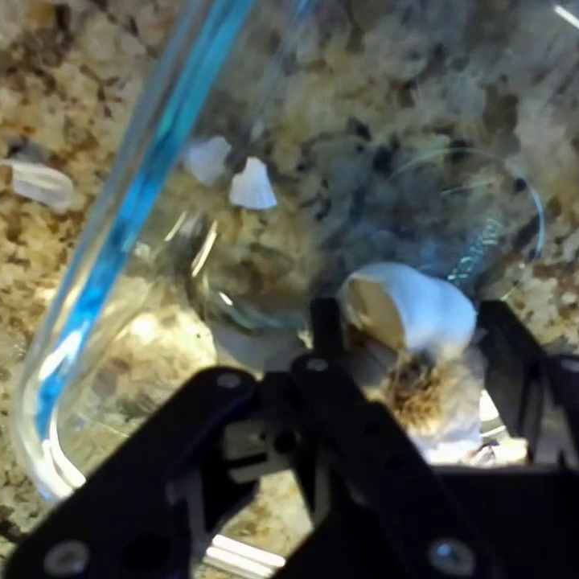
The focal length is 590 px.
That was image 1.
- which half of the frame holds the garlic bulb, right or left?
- right
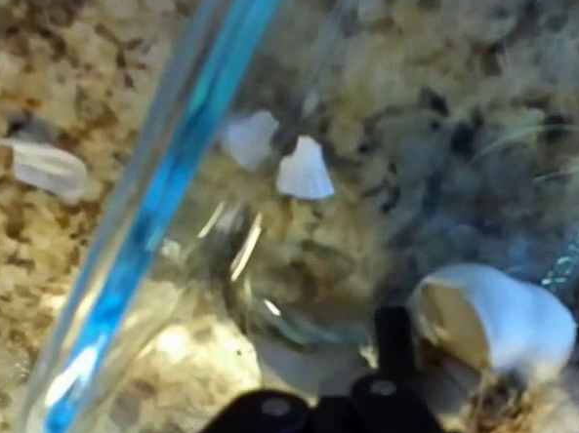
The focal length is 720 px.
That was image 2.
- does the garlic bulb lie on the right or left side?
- right
